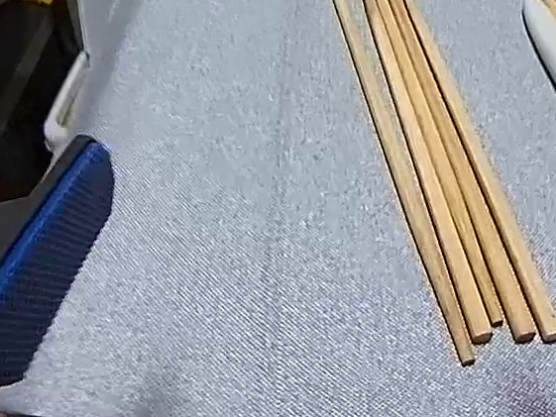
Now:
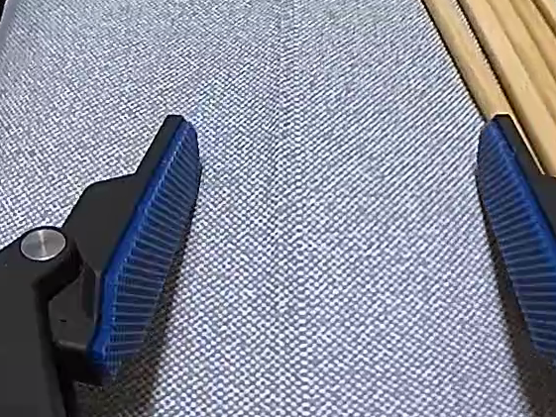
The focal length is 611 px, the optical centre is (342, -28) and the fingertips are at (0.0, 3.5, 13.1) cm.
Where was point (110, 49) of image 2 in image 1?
[159, 174]
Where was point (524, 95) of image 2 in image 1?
[442, 221]
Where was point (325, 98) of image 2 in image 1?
[305, 216]
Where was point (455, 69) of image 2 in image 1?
[398, 199]
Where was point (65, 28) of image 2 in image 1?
[124, 154]
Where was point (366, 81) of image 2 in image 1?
[334, 206]
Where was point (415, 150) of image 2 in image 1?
[361, 254]
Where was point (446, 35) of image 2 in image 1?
[395, 173]
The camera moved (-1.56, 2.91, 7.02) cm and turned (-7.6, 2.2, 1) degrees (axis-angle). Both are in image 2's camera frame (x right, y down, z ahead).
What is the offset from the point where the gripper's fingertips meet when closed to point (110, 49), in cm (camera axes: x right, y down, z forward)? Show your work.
Same point in image 1: (159, 174)
Lens distortion: too large to triangulate
Depth by eye ≈ 15.2 cm
Right of the camera ≈ -6.1 cm
Down from the camera ≈ 2.0 cm
Offset = (right, down, depth) − fingertips = (-6.1, 2.0, 15.2) − (0.0, 3.5, 13.1) = (-6.1, -1.5, 2.1) cm
Would the fingertips close on that exact spot? no
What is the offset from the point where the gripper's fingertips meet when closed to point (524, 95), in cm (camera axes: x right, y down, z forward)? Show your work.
Same point in image 1: (442, 221)
Lens distortion: significant, but it mostly cancels in the depth
Corrected for the turn = (442, 221) rotated by (7.6, -2.2, -1) degrees = (418, 128)
Disparity in x = 418 − 524 = -106 px
Pixels from centre = 418 − 342 = 76 px
Depth = (focal length × move right − pixels from centre × move ahead) / disparity = (611 × (-1.56) − 76 × 7.02) / (-106) = (-953.16 − 533.52) / (-106) = -1486.68 / (-106) = 14.0 cm
Right of the camera ≈ 4.4 cm
Down from the camera ≈ 3.0 cm
Offset = (right, down, depth) − fingertips = (4.4, 3.0, 14.0) − (0.0, 3.5, 13.1) = (4.4, -0.5, 0.9) cm
Would the fingertips close on that exact spot? maybe
